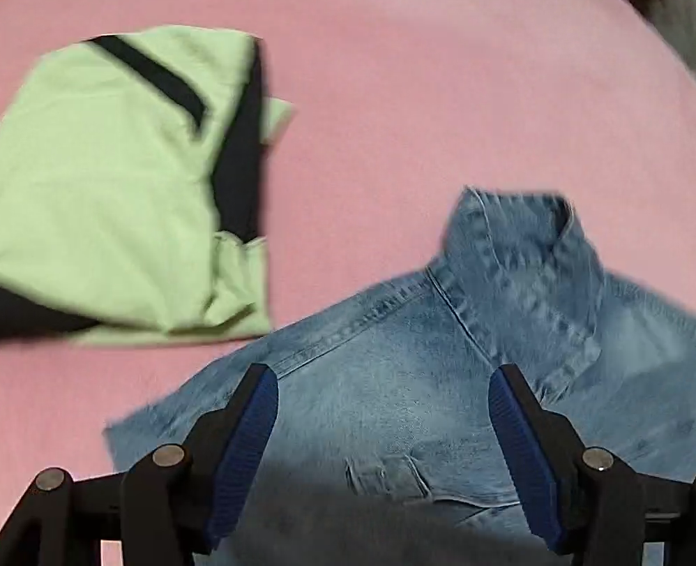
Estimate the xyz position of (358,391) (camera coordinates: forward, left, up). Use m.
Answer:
(0.269, -0.006, -0.070)

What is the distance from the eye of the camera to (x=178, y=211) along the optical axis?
10.38 inches

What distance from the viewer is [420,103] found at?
1.357 feet

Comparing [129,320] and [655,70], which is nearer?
[129,320]

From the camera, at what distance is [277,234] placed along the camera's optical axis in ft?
1.049

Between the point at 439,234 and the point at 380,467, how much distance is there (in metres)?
0.185

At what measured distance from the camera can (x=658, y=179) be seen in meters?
0.420

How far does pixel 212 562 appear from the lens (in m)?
0.204

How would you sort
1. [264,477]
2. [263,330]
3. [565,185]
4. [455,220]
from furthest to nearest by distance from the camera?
[565,185] → [455,220] → [263,330] → [264,477]

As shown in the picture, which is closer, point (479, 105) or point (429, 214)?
point (429, 214)

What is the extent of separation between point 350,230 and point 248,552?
0.238 meters

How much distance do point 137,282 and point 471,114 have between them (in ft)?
1.181

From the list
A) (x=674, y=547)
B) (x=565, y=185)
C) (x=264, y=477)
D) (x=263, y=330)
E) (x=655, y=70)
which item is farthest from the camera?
(x=655, y=70)

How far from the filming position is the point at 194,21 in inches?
17.80

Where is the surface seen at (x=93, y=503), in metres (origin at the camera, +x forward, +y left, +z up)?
(0.066, 0.051, -0.044)

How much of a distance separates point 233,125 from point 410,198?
0.155 metres

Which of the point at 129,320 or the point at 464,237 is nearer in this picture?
the point at 129,320

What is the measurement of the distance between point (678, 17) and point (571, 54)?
1.341m

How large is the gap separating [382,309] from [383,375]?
0.047 metres

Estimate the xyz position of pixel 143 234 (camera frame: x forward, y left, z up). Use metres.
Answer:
(0.254, 0.133, 0.030)

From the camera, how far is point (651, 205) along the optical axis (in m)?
0.395

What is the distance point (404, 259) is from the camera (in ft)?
1.061

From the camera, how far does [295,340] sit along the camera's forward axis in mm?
267
